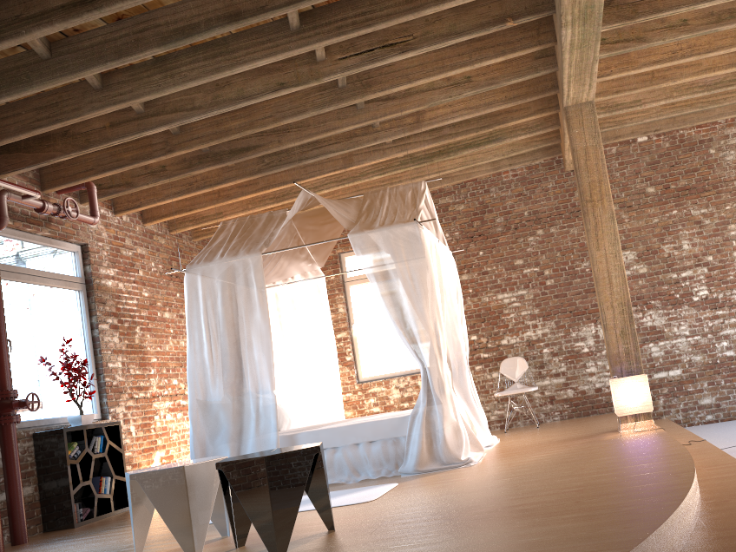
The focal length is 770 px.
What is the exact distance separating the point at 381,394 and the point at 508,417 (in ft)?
5.72

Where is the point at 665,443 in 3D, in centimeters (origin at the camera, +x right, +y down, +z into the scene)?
(221, 124, 548)

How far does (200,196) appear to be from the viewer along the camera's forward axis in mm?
9083

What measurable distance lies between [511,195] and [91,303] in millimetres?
5233

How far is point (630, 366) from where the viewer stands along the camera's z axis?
686 cm

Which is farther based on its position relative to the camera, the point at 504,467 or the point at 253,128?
the point at 253,128

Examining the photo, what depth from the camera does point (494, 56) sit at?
21.5ft

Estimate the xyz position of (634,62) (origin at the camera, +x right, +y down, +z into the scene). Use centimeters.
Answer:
(258, -208, 739)

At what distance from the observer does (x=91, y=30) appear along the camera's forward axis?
550 centimetres

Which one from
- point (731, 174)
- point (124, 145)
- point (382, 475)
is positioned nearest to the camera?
point (382, 475)

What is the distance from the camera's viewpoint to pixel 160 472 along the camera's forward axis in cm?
420

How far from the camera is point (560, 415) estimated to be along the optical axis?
9.48 meters

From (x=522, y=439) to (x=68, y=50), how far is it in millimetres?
5357

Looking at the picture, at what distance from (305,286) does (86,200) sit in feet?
7.94

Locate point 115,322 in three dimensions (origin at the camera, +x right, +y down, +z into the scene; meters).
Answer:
(-2.64, 0.50, 8.26)

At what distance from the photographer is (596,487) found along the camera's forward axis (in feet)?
13.4

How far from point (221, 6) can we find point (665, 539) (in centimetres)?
425

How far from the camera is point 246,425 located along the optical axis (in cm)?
682

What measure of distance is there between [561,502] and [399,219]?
3.48m

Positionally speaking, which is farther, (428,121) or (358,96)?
(428,121)

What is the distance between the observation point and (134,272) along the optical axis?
29.0ft

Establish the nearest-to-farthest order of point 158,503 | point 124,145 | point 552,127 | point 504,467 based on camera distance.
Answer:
point 158,503 → point 504,467 → point 124,145 → point 552,127

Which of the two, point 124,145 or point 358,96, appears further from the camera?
point 124,145
